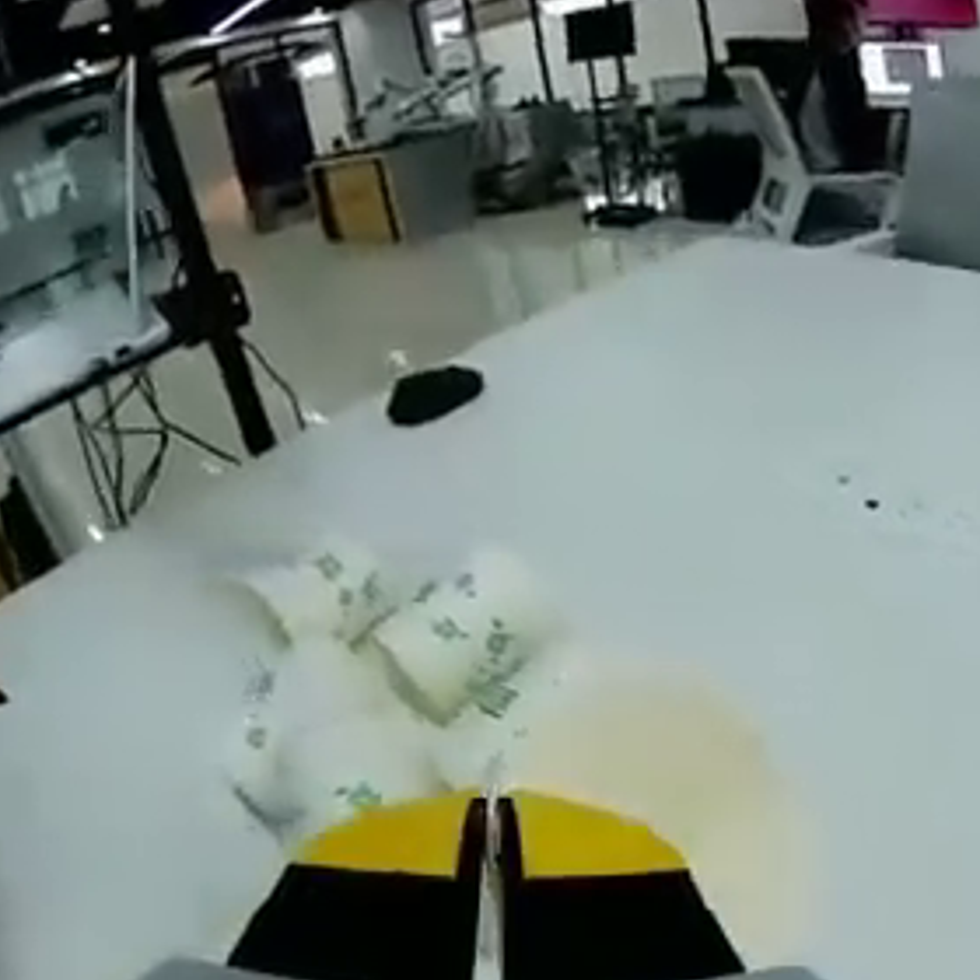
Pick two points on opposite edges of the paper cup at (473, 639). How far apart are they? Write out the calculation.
Actual size ≈ 9.0 cm
Endpoints: (407, 694), (540, 586)
Size in the image = √((540 − 407)² + (694 − 586)²) = 171 px
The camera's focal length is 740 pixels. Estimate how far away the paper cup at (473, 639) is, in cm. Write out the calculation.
Depth = focal length × actual size ÷ size in the image = 740 × 9.0 ÷ 171 = 38.9 cm
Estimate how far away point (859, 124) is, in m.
1.815
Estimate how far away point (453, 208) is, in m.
5.022
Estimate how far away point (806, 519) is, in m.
0.461
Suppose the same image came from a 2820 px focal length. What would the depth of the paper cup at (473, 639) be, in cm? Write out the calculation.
Depth = focal length × actual size ÷ size in the image = 2820 × 9.0 ÷ 171 = 148.4 cm
